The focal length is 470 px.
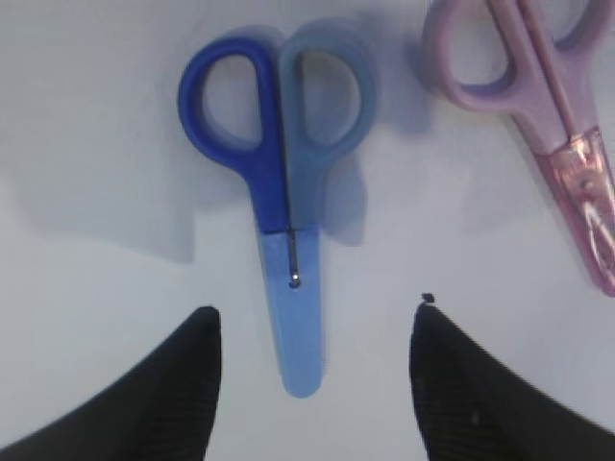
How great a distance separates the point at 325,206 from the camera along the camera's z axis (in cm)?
14.9

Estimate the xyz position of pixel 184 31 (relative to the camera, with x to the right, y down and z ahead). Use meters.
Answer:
(-0.032, -0.048, 0.125)

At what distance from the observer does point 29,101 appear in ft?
0.42

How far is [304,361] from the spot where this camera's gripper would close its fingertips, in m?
0.05

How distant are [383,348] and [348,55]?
10.5 cm

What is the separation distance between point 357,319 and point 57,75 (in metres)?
0.12

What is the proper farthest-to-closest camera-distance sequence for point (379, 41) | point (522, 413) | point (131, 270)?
1. point (131, 270)
2. point (379, 41)
3. point (522, 413)

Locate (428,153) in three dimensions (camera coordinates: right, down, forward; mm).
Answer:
(37, -19, 146)

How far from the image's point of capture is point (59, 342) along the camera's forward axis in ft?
0.52

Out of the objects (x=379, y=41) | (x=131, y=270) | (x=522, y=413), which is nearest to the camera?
(x=522, y=413)

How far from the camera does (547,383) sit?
0.19 metres

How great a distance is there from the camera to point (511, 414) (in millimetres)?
74

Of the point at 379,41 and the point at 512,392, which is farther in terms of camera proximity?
the point at 379,41

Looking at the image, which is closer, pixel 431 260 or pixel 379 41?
pixel 379 41

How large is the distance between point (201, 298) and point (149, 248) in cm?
2.4

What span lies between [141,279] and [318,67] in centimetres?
8.6

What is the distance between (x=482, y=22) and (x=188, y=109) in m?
0.09

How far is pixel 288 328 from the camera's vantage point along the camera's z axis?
0.16 m

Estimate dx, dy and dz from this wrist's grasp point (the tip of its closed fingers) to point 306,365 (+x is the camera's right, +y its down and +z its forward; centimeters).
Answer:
(-0.3, 1.8, 4.7)

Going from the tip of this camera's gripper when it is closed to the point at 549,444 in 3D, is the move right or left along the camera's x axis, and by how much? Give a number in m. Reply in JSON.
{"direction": "right", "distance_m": 0.030}

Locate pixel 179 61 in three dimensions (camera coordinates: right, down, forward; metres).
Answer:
(-0.035, -0.041, 0.127)

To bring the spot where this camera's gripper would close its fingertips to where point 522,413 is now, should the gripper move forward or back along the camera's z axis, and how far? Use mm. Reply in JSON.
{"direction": "back", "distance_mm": 46}

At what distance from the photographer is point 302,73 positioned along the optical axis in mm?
131

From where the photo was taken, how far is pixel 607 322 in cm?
18.2

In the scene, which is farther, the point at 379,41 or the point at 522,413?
the point at 379,41

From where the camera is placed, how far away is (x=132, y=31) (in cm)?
12.3

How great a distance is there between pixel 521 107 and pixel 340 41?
5.8 centimetres
